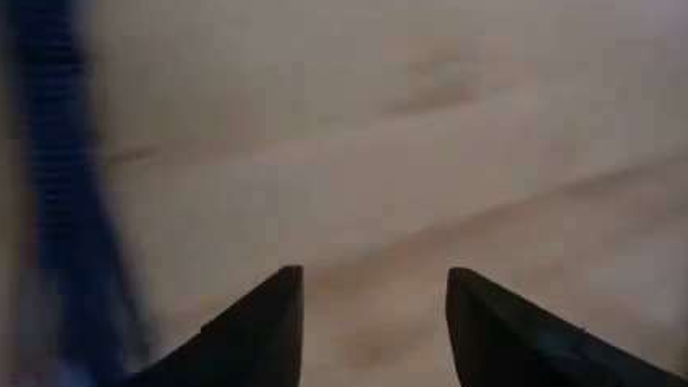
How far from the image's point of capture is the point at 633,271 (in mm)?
274

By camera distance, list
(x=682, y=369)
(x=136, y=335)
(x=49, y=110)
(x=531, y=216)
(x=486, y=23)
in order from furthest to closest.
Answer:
1. (x=682, y=369)
2. (x=531, y=216)
3. (x=486, y=23)
4. (x=136, y=335)
5. (x=49, y=110)

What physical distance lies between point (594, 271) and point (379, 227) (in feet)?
0.45

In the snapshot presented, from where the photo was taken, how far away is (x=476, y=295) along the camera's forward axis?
8.8 centimetres

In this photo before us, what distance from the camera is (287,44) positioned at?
13.5 cm

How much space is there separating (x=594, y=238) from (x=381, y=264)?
12.2cm

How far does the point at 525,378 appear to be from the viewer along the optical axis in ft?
0.24

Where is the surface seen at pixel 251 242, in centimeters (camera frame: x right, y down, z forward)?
(-2.6, 1.4, 14.9)

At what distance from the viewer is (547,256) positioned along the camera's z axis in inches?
8.98

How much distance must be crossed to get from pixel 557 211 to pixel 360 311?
9.9 cm

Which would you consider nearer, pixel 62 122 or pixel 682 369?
pixel 62 122

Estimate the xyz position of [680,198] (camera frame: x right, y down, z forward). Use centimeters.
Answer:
(17.5, 0.3, 27.4)

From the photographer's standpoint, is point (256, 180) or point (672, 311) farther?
point (672, 311)

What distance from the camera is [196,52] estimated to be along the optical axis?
0.408 ft

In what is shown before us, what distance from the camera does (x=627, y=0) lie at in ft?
0.65

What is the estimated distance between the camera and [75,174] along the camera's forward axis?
116mm

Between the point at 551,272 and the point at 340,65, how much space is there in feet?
0.48
